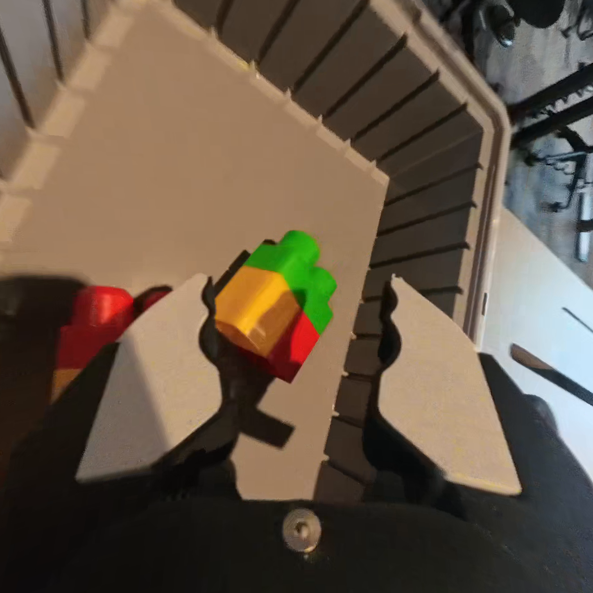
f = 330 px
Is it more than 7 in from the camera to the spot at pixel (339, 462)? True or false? True
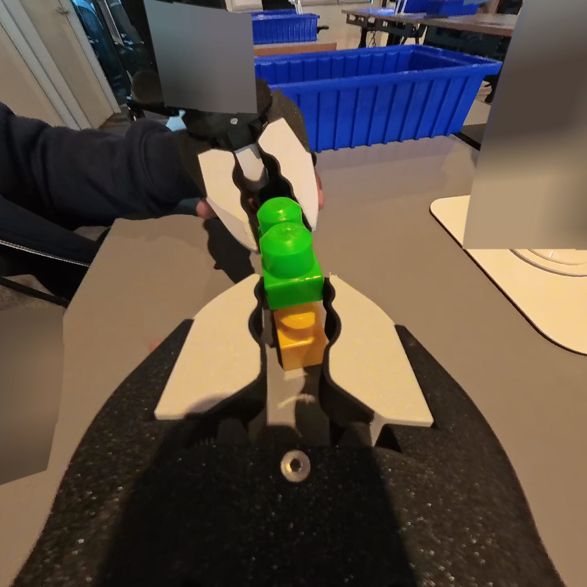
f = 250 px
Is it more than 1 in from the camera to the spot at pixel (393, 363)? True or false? True
